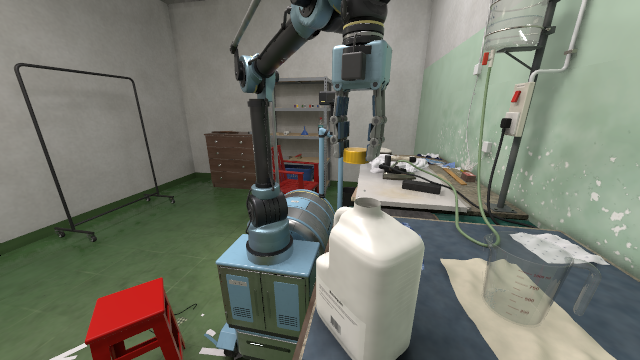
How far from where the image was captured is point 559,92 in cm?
84.8

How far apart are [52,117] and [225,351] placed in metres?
2.838

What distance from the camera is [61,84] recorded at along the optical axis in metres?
2.294

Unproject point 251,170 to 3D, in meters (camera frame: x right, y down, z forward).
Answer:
(-1.031, -0.143, 3.439)

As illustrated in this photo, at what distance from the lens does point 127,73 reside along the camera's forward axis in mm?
2911

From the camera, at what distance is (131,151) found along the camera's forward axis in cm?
301.9

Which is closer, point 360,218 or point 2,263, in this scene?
point 360,218

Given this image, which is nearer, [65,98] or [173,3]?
[65,98]

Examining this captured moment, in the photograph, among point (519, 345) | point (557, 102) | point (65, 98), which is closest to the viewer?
point (519, 345)

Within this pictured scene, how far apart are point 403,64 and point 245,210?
9.195 ft

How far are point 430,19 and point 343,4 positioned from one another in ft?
10.933

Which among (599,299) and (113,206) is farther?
(113,206)

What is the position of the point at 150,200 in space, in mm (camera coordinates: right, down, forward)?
(-2336, 282, 3147)

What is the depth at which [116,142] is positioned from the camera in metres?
2.831

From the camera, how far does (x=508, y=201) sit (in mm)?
1106

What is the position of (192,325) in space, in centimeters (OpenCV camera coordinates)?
(-74.2, 84.7, 133.0)

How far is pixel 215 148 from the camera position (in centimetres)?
345.1

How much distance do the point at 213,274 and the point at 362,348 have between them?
170.9 cm

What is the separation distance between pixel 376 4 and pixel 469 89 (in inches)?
64.98

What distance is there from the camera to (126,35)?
2872 millimetres

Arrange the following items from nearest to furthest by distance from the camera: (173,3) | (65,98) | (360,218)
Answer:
(360,218) < (65,98) < (173,3)

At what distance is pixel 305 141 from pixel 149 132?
222.9 cm

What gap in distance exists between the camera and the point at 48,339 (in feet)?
4.097
